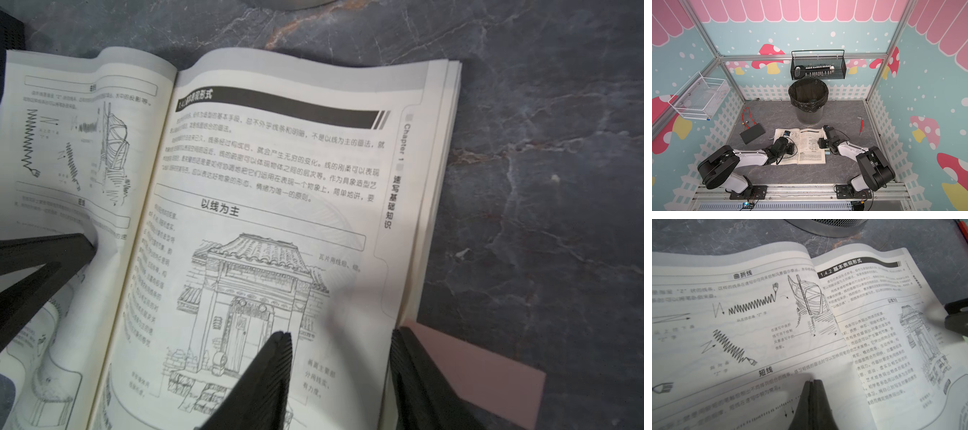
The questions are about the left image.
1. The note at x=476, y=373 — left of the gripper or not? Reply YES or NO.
NO
